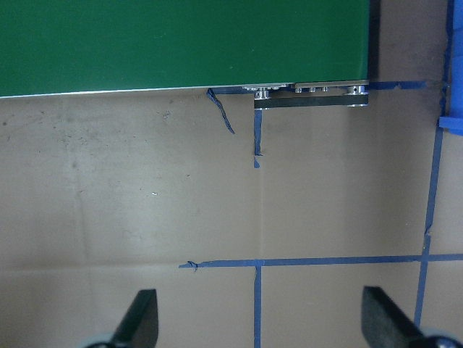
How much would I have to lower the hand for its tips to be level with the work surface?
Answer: Approximately 11.7 in
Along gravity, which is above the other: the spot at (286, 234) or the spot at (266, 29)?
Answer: The spot at (266, 29)
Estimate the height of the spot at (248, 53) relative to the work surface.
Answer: Approximately 2.8 in
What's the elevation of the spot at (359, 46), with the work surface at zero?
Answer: Approximately 2.8 in
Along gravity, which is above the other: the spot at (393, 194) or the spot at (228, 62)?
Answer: The spot at (228, 62)
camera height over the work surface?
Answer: Approximately 17.4 in
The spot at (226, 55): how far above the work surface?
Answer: Approximately 2.8 in
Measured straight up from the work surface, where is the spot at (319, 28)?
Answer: Approximately 2.8 in
